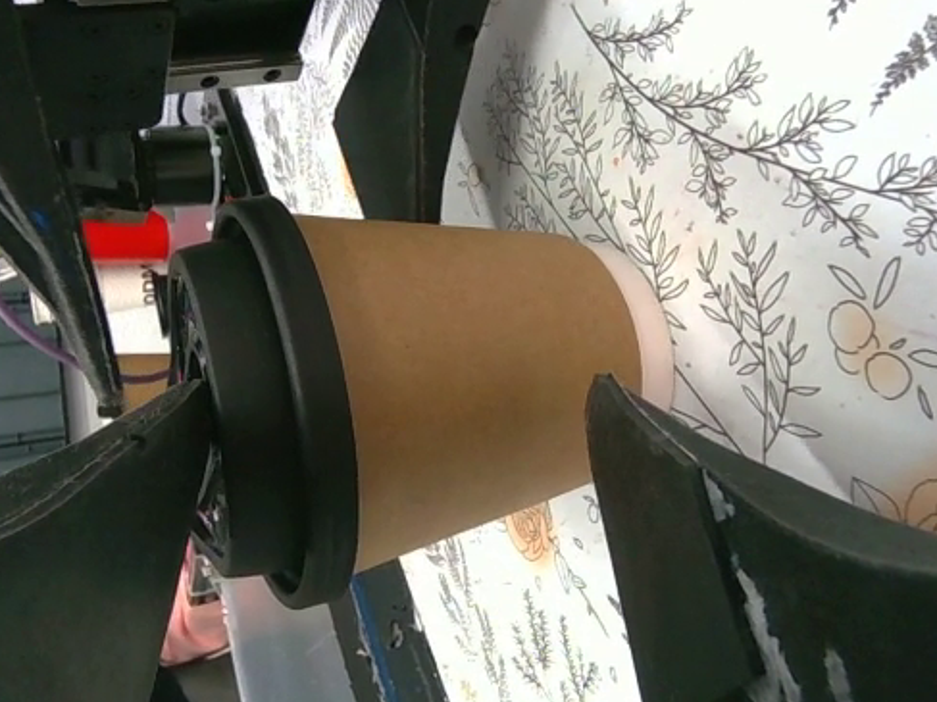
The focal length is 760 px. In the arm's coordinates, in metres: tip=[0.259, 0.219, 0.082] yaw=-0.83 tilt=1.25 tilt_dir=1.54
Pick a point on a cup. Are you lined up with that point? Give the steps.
Cup: at (399, 370)
Spot straight below the gripper: (623, 369)
Error right in the image: about 0.007 m (measured in the arm's xy plane; from this camera angle, the point appears left of the landing spot)
Error up in the image: about 0.008 m
Image right, in the arm's axes = (cos(yaw), sin(yaw)) = (cos(-0.83), sin(-0.83)) = (0.675, -0.738)
Image up, in the arm's axes = (-sin(yaw), cos(yaw)) = (0.738, 0.675)
Move = error right * image right + error up * image up = 0.007 * (0.675, -0.738) + 0.008 * (0.738, 0.675) = (0.011, 0.000) m
New position = tip + move = (0.259, 0.219) + (0.011, 0.000) = (0.270, 0.219) m
Distance to move = sqrt(0.011^2 + 0.000^2) = 0.011 m
Lined up (within 0.02 m)? 0.011 < 0.02, so yes
